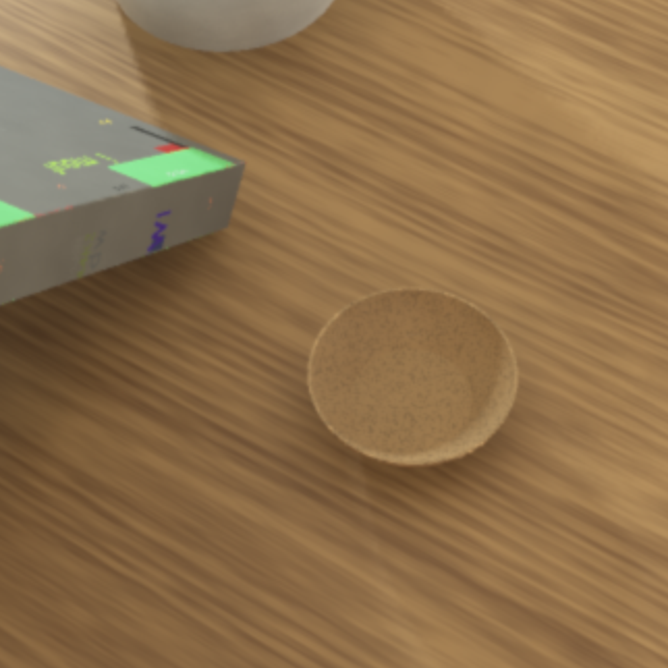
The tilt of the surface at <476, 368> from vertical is 49°.
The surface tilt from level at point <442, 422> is 0°.
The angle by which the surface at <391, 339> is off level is 40°.
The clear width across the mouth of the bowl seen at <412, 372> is 81mm.
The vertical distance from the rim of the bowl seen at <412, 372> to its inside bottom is 20mm.
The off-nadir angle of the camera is 34°.
